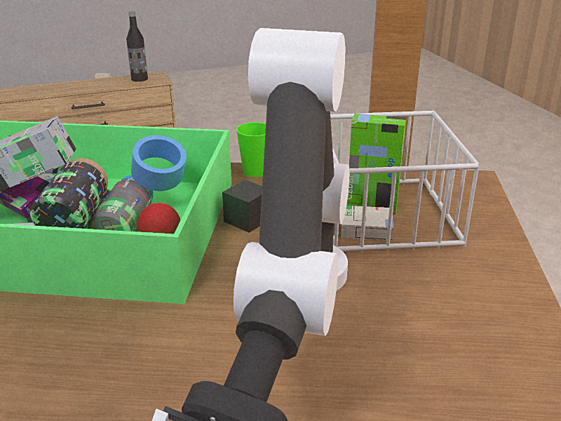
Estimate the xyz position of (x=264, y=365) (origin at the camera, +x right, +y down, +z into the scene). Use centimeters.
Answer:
(-1.5, 15.1, 61.8)

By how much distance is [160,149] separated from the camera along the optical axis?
119.2 cm

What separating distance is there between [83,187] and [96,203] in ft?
0.13

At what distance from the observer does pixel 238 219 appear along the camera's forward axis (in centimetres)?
115.0

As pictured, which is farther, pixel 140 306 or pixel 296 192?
pixel 140 306

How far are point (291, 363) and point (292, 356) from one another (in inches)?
7.88

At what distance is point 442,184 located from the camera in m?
1.20

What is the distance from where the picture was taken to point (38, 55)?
4.19 metres

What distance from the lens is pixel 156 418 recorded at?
586 millimetres

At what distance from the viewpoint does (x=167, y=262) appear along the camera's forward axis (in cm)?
93.0

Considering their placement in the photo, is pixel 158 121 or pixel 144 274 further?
pixel 158 121

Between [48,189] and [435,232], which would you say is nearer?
[48,189]

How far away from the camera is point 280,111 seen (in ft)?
2.33

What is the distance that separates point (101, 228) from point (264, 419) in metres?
0.59

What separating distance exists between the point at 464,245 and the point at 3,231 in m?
0.75

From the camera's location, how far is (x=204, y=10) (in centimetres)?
440.2

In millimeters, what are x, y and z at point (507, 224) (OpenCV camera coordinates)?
(418, 26, 1167)

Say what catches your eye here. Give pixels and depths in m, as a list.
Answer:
- box (372, 224): 1.113 m
